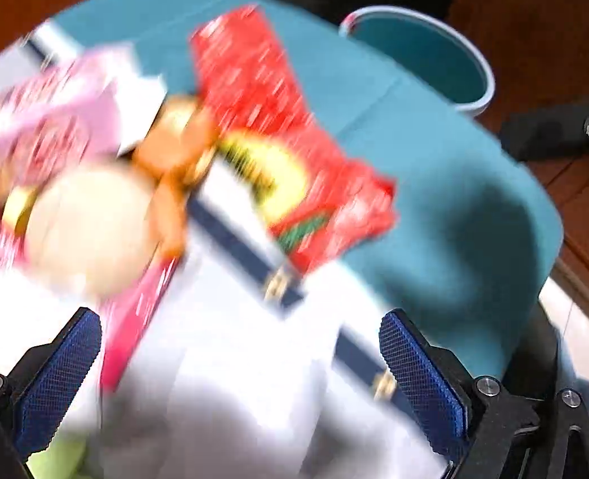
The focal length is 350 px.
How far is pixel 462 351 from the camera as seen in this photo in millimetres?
201

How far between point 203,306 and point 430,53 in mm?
542

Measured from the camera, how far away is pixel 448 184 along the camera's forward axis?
9.93 inches

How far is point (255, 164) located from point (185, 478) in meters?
0.201

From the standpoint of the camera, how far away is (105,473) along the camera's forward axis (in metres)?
0.147

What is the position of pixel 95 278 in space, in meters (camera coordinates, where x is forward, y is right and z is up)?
(0.165, -0.106, -0.022)

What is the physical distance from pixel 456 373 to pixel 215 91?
0.703ft

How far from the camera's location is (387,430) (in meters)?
0.178

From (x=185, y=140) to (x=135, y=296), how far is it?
103 millimetres

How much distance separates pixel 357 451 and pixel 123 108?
0.871 feet

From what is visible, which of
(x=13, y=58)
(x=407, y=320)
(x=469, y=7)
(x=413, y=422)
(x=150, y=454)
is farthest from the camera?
(x=469, y=7)

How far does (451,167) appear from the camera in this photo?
0.852 ft

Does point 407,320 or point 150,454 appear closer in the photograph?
point 407,320

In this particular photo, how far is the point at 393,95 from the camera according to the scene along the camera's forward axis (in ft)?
0.941

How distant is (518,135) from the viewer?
11.0 cm

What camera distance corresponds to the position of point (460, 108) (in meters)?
0.365

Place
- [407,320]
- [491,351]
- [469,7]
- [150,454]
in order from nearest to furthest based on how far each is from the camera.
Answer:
[407,320], [150,454], [491,351], [469,7]

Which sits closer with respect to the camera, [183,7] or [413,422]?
[413,422]

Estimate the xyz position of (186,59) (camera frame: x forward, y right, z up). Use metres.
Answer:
(0.284, -0.097, 0.169)

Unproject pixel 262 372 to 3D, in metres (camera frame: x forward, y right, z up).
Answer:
(0.185, -0.016, -0.075)

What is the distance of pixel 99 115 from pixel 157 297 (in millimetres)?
118

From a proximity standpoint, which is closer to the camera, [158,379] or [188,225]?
[158,379]

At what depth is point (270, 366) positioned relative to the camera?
18.7 centimetres
